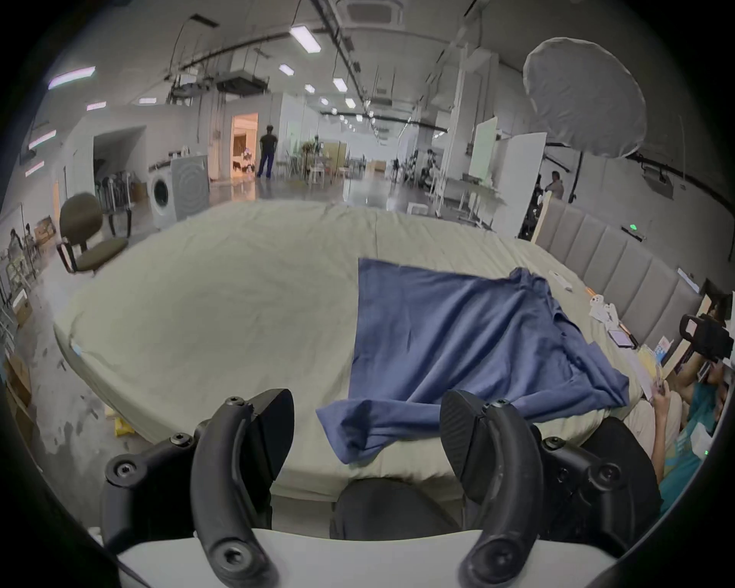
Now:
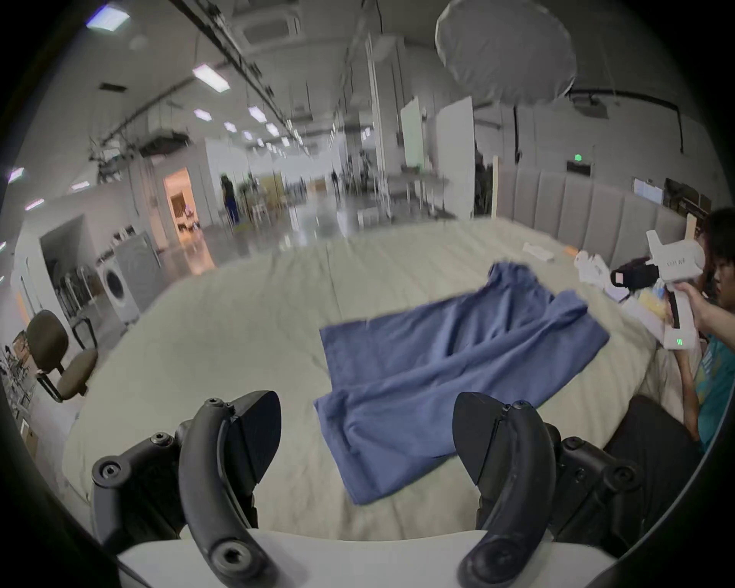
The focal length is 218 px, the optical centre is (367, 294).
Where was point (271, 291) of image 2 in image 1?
[320, 227]
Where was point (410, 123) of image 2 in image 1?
[483, 138]
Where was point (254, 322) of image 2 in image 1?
[300, 241]
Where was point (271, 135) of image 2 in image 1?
[347, 108]
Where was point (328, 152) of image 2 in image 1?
[397, 140]
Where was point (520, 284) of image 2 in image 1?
[534, 290]
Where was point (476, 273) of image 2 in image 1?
[499, 270]
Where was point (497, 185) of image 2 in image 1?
[544, 215]
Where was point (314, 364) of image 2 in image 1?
[346, 278]
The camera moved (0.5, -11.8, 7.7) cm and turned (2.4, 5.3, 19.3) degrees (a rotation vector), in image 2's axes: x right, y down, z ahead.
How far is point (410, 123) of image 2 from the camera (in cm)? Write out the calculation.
Same point in image 1: (483, 138)
Lens distortion: too large to triangulate
Estimated depth ≈ 331.0 cm
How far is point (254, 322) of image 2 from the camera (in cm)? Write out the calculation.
Same point in image 1: (300, 241)
Lens distortion: too large to triangulate
Estimated depth ≈ 50.6 cm
